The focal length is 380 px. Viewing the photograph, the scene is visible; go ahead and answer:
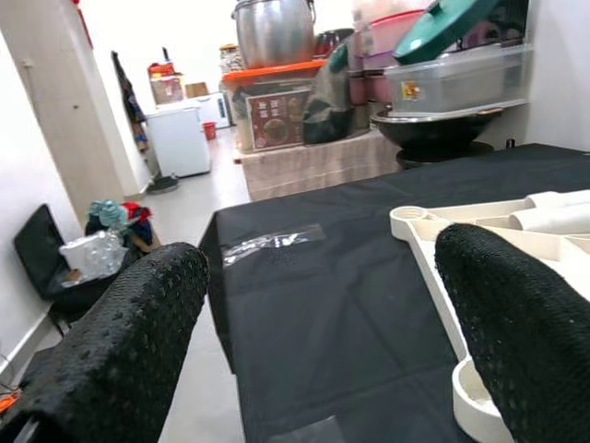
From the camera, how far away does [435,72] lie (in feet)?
3.228

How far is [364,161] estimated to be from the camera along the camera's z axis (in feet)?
4.543

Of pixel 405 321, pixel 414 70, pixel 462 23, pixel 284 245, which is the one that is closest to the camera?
pixel 405 321

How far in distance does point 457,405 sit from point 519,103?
3.153ft

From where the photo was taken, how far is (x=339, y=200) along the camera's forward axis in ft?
2.481

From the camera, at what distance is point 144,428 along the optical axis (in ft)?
0.224

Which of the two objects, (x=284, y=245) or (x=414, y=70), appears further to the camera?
(x=414, y=70)

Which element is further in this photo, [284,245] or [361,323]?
[284,245]

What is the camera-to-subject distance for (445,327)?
1.228ft

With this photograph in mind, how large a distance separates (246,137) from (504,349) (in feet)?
4.375

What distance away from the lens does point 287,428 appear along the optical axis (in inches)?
11.67

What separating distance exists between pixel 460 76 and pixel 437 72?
5.8 centimetres

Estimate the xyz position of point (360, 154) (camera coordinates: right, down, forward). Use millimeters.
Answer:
(214, -241, 1372)

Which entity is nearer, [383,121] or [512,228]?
[512,228]

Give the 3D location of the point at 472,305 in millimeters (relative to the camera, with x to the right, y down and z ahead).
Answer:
(38, 19, 84)

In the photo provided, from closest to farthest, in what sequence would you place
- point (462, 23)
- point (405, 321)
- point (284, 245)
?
point (405, 321) < point (284, 245) < point (462, 23)

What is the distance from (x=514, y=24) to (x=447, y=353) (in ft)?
3.152

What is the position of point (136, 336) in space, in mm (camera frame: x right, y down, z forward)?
(-29, 20, 65)

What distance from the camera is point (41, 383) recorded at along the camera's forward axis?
0.181 feet

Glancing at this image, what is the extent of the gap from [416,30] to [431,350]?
943 millimetres

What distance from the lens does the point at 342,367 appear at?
0.347 metres

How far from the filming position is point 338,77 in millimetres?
1311

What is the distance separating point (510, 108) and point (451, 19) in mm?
358
